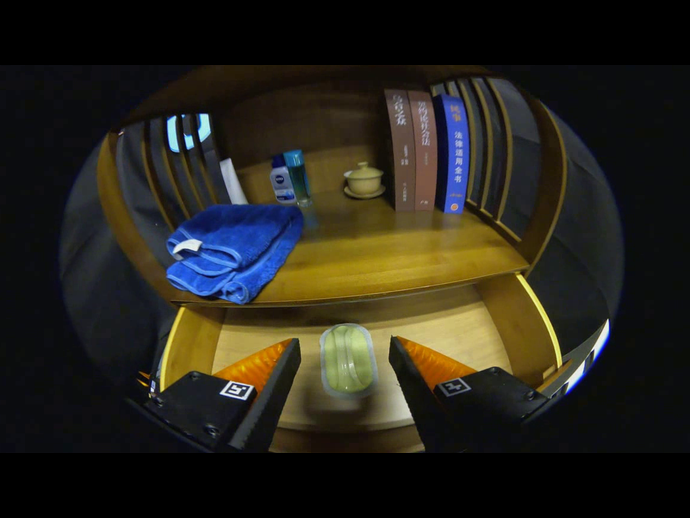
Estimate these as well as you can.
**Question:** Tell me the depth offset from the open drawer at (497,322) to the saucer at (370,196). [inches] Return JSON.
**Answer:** {"value_in": 5.5}

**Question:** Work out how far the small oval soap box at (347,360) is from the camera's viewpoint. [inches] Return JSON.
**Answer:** {"value_in": 8.7}

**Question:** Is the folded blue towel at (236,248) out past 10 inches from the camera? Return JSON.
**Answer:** {"value": false}

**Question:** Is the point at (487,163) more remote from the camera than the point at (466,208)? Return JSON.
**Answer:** {"value": false}

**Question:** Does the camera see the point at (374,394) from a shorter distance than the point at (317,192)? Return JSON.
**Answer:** {"value": true}

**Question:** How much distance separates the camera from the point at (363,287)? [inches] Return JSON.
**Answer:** {"value_in": 7.8}

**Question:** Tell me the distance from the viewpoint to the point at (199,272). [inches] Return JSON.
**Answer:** {"value_in": 7.5}

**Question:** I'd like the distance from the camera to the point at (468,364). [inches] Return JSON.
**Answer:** {"value_in": 7.8}

